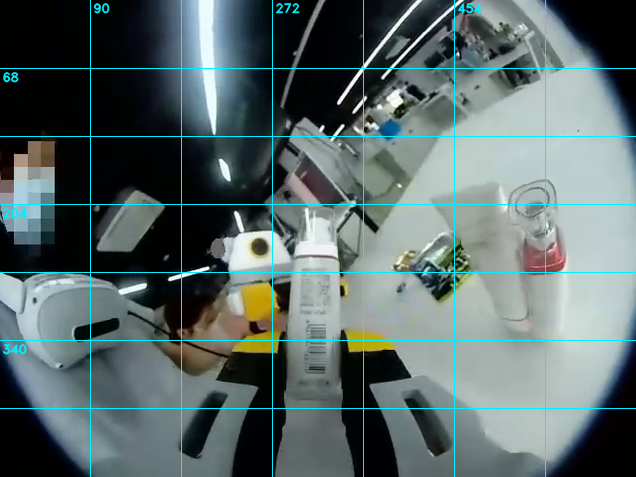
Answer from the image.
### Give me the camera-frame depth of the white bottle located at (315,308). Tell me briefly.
10.6 cm or so.

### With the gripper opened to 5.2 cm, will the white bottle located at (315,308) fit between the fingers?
yes

